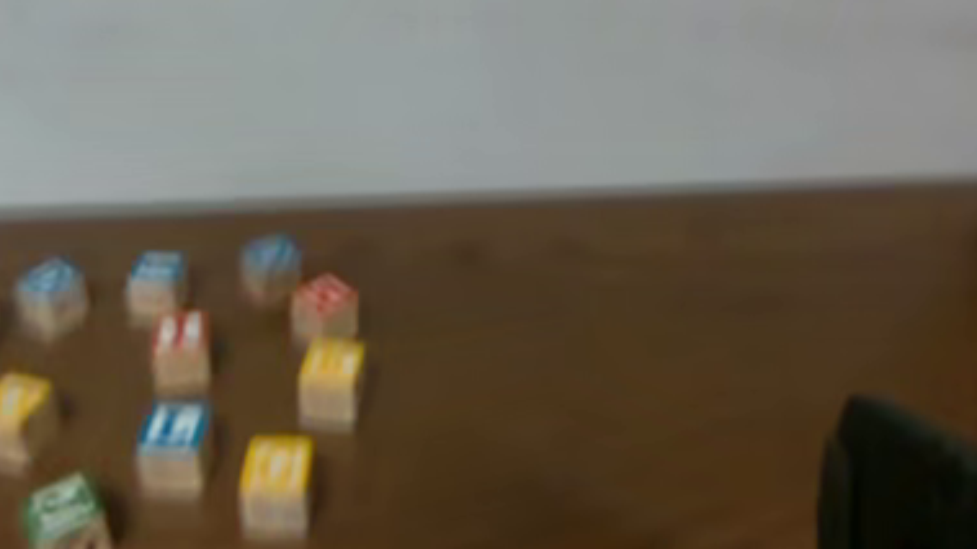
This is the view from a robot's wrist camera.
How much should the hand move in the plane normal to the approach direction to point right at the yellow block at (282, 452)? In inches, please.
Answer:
left by 2.1 in, down by 8.3 in
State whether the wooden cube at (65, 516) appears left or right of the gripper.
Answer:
left
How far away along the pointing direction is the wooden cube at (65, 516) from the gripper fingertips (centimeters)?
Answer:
19.7 cm
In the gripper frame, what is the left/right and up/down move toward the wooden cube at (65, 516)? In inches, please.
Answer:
left by 5.7 in, down by 8.6 in
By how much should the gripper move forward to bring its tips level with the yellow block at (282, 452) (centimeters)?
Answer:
23.2 cm
